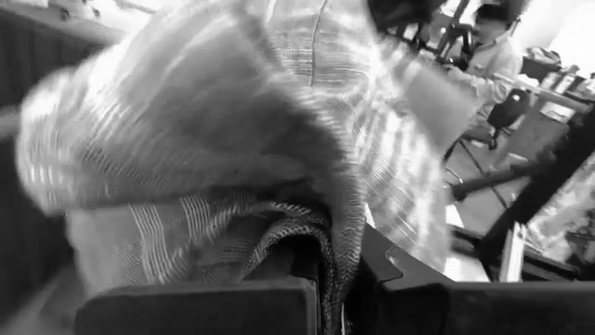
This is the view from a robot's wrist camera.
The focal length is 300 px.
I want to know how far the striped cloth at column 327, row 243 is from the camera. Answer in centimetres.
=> ~7.5cm
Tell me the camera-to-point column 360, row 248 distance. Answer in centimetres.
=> ~7.3cm
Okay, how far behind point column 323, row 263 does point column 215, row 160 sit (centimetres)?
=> ~2.1cm
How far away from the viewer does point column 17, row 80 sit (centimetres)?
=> ~37.8cm
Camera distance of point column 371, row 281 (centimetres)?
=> ~6.1cm
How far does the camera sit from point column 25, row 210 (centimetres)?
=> ~24.1cm
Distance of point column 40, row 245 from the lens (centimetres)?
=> ~27.5cm
